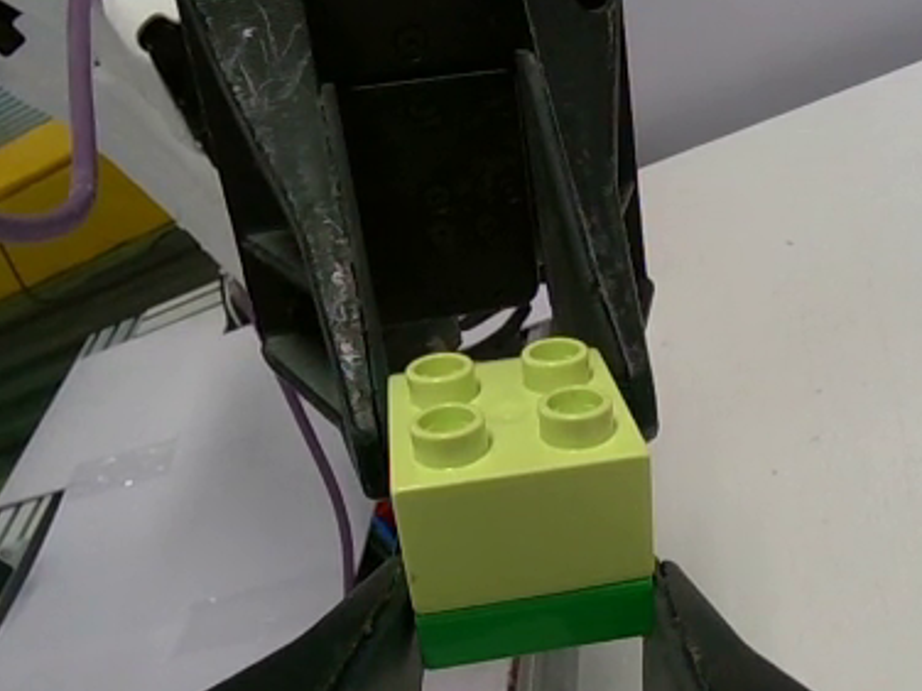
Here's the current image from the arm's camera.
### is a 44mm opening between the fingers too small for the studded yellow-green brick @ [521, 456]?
No.

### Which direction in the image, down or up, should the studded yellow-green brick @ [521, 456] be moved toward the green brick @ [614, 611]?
down

